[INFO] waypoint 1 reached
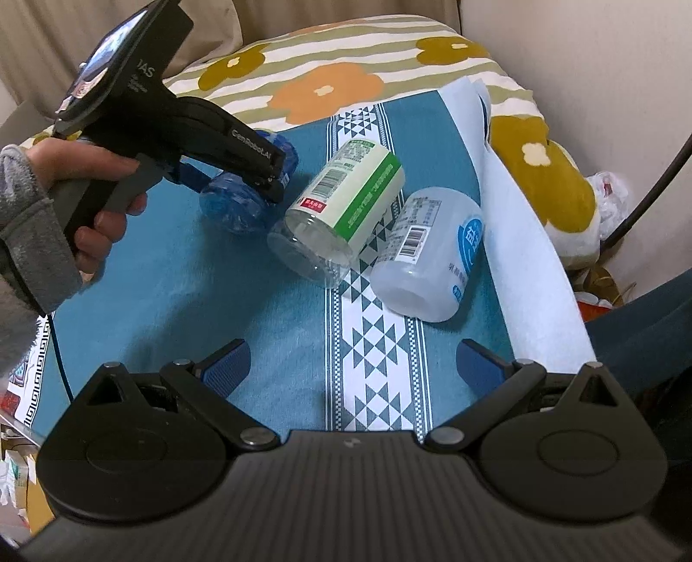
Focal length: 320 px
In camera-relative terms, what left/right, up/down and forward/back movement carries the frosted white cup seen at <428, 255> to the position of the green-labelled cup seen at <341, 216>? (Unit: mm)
50 millimetres to the left, 27 millimetres up and 31 millimetres forward.

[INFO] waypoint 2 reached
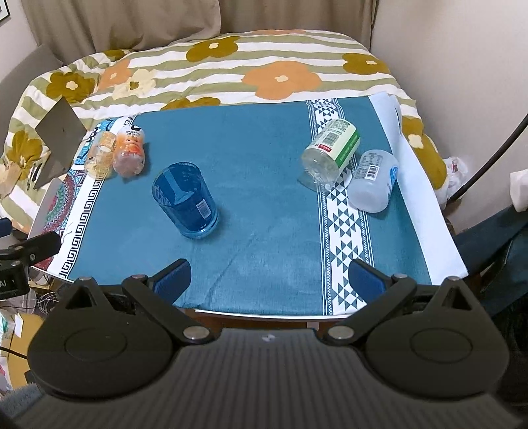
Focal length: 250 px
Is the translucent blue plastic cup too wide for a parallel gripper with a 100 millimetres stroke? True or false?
False.

